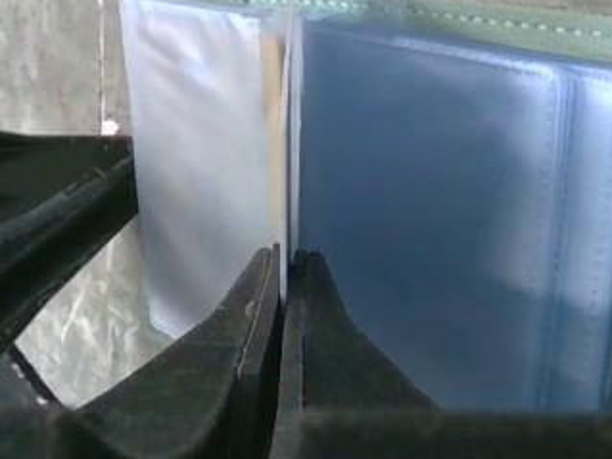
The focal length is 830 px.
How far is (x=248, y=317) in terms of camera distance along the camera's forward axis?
109mm

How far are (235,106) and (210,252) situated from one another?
4.1 cm

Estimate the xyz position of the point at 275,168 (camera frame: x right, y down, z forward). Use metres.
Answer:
(-0.007, -0.013, 0.177)

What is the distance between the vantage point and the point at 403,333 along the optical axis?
0.157 m

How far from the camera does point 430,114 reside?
5.55 inches

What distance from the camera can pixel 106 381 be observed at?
0.976ft

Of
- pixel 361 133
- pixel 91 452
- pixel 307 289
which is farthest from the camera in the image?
pixel 361 133

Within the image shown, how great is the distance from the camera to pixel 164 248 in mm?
223

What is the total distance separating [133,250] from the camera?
25.7 centimetres

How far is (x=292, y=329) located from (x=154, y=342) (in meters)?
0.163

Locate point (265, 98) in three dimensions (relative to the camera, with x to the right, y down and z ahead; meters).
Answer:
(-0.009, -0.028, 0.175)

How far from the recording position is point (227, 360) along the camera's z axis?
0.094 metres

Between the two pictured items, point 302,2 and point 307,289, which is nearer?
point 307,289

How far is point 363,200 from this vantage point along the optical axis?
15.8 centimetres

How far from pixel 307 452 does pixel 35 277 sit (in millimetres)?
193

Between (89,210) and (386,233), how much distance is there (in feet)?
0.304

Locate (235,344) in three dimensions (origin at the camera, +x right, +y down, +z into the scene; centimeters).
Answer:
(-0.8, 1.3, 9.9)

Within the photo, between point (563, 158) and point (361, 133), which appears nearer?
point (563, 158)

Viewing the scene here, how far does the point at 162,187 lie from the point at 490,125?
108mm

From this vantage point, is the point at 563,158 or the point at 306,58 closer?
the point at 563,158

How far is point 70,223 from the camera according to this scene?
212 millimetres

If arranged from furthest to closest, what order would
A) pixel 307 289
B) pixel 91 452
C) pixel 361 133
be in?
1. pixel 361 133
2. pixel 307 289
3. pixel 91 452

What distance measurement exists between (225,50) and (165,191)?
0.156 ft
